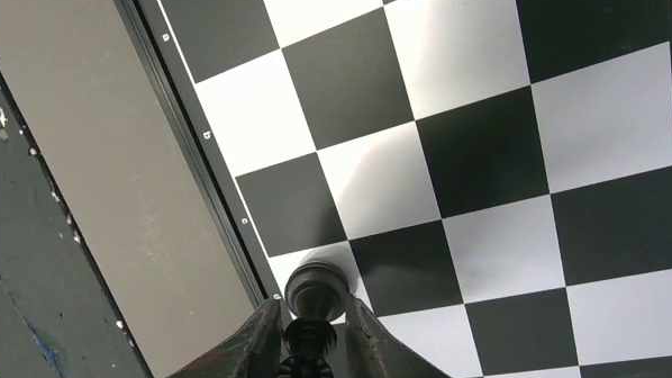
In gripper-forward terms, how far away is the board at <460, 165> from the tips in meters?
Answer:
0.034 meters
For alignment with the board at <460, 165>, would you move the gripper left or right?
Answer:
right
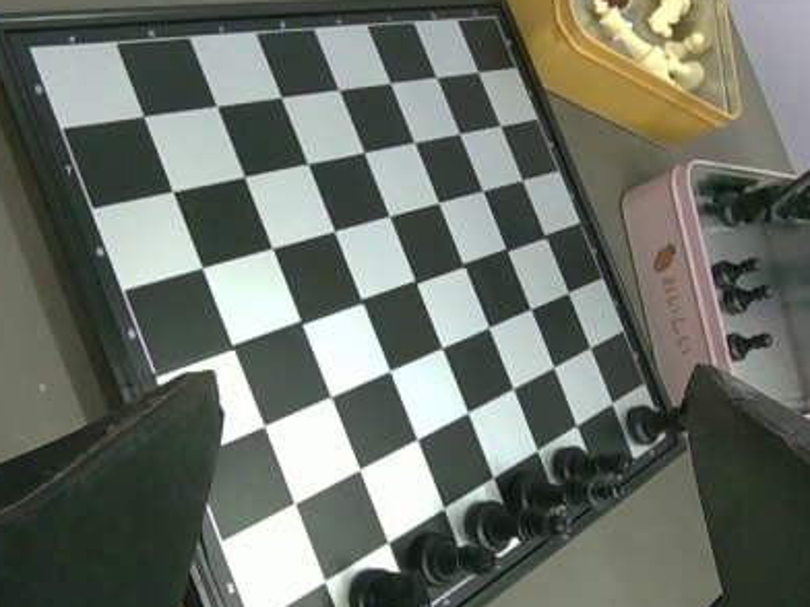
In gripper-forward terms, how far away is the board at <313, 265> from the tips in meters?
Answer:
0.169 meters
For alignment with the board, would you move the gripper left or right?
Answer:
left
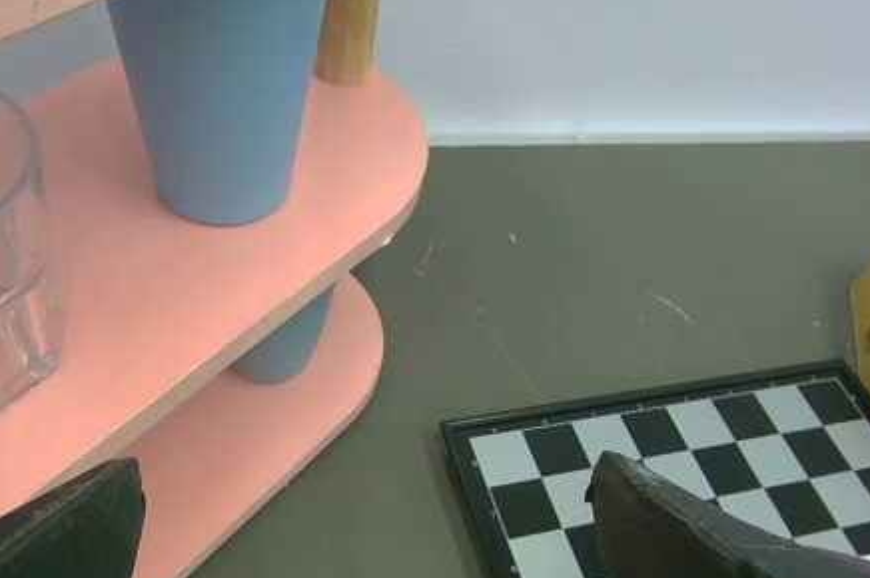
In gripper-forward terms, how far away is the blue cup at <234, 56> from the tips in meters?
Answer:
0.176 meters
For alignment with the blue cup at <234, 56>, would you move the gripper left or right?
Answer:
left
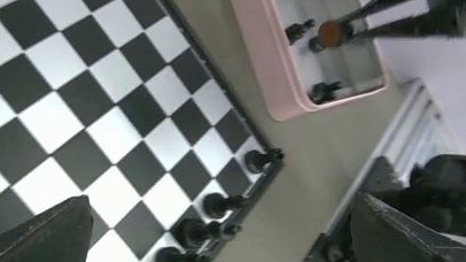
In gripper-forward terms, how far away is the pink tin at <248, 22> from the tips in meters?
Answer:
0.348 meters
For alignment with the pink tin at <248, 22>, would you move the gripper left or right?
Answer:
right
